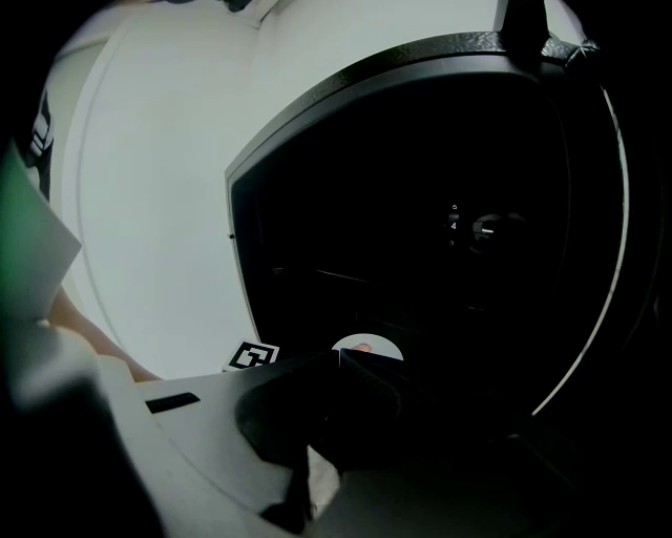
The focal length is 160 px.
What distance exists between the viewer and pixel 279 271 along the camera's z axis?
278 mm

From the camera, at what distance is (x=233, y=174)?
17.8cm

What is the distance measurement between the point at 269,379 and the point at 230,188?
0.820 feet

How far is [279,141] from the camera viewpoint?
0.107 m

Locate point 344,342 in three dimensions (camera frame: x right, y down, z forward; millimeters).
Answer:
(17, 168, 349)

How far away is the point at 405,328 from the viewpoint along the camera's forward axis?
0.398 m

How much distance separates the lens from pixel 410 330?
391 mm

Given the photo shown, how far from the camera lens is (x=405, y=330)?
398 millimetres

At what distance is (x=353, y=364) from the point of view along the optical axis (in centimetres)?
8.9

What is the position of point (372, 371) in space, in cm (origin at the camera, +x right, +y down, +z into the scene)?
(1.8, 5.3, 7.4)

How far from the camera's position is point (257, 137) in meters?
0.124

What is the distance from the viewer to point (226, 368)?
6.31 inches

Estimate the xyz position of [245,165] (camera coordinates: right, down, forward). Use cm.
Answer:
(-11.0, -12.4, 15.3)
